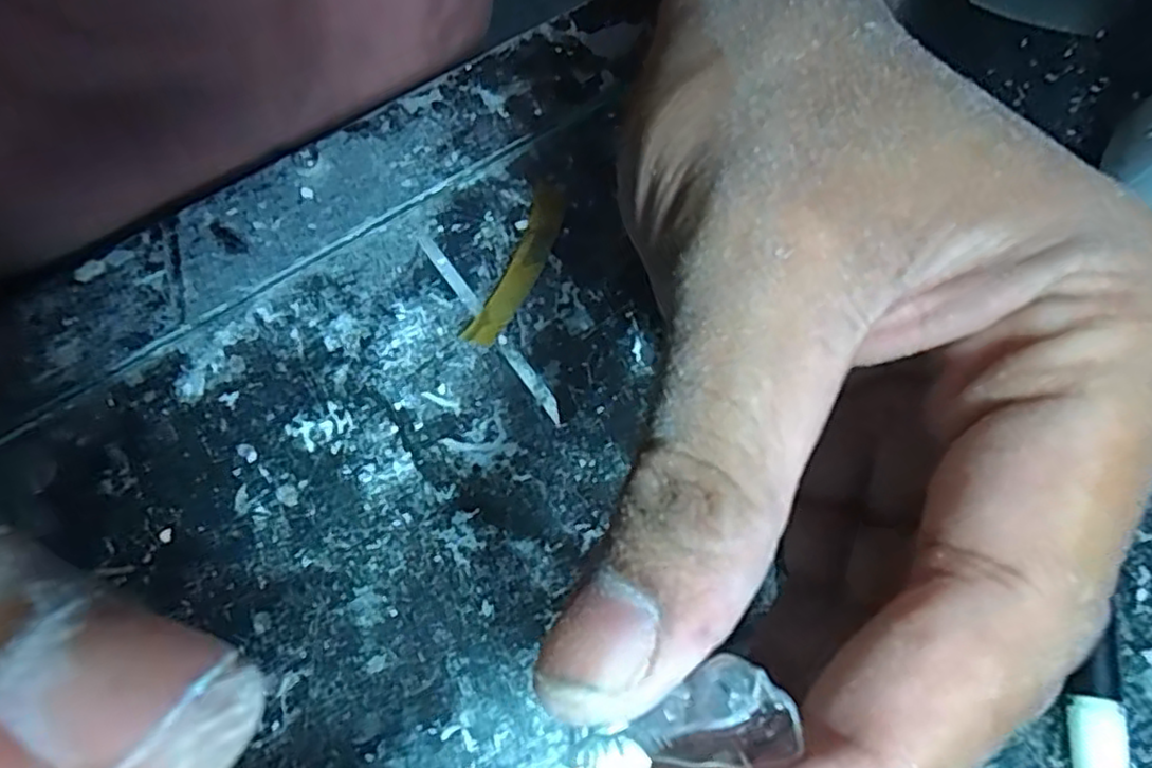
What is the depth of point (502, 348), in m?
0.179
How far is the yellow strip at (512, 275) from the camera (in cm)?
18.6
